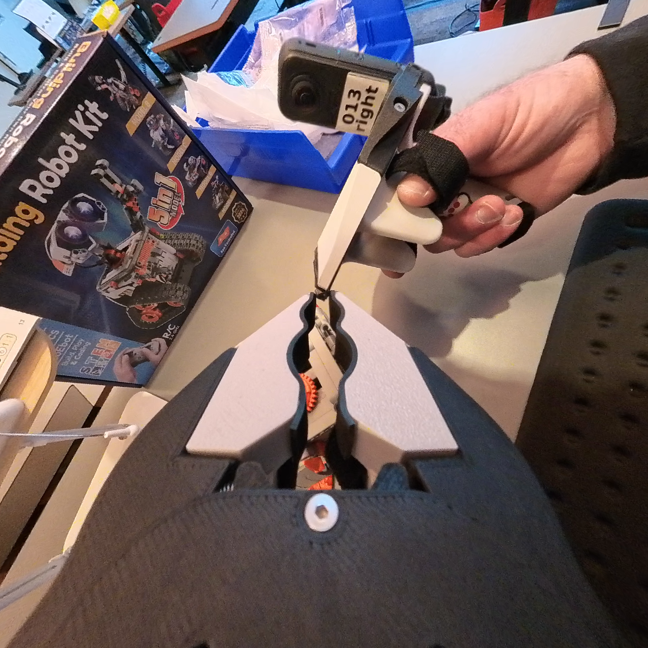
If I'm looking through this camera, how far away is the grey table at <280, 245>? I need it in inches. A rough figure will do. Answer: 15 inches.
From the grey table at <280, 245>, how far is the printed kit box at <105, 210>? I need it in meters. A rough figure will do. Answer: Somewhere around 0.19 meters.
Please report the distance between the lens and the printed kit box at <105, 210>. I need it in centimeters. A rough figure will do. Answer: About 28 centimeters from the camera.
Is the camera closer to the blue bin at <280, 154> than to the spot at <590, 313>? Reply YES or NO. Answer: NO
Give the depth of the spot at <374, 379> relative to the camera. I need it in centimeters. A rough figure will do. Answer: It's about 8 centimeters away.
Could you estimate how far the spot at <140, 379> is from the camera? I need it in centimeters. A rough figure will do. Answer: Estimated at 39 centimeters.
